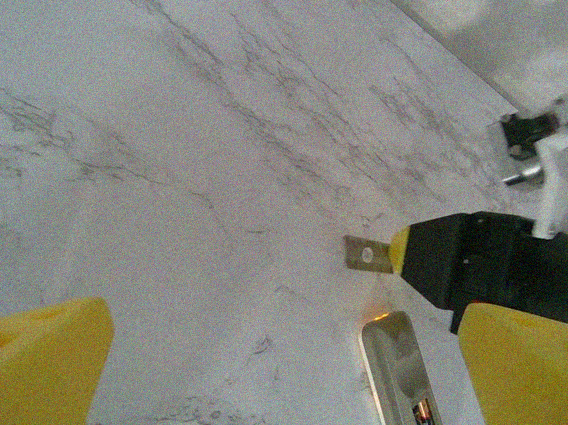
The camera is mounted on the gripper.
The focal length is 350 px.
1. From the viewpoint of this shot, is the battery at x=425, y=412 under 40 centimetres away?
yep
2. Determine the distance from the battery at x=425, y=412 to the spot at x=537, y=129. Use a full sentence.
The Euclidean distance from the battery at x=425, y=412 to the spot at x=537, y=129 measures 19.4 centimetres.
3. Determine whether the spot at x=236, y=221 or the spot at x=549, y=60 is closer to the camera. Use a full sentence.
Of the two, the spot at x=236, y=221 and the spot at x=549, y=60, the one nearest the camera is the spot at x=236, y=221.
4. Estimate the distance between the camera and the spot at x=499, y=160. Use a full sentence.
Along the camera's viewing axis, the spot at x=499, y=160 is 19.8 centimetres out.
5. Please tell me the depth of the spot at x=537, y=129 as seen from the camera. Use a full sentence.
From the viewpoint of this photo, the spot at x=537, y=129 is 18.3 centimetres away.
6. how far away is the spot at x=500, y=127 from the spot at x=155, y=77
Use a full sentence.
In the real scene, the spot at x=155, y=77 and the spot at x=500, y=127 are separated by 21.3 centimetres, point to point.
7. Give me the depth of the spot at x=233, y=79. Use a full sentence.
The distance between the lens and the spot at x=233, y=79 is 25.9 centimetres.
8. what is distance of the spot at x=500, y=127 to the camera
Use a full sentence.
As far as I can tell, the spot at x=500, y=127 is 19.9 centimetres from the camera.
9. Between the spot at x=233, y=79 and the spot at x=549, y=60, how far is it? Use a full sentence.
The estimated distance from the spot at x=233, y=79 to the spot at x=549, y=60 is 53.8 centimetres.
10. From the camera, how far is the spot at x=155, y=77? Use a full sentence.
From the viewpoint of this photo, the spot at x=155, y=77 is 22.4 centimetres away.
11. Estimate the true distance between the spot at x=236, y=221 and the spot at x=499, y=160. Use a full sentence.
The estimated distance from the spot at x=499, y=160 to the spot at x=236, y=221 is 16.1 centimetres.
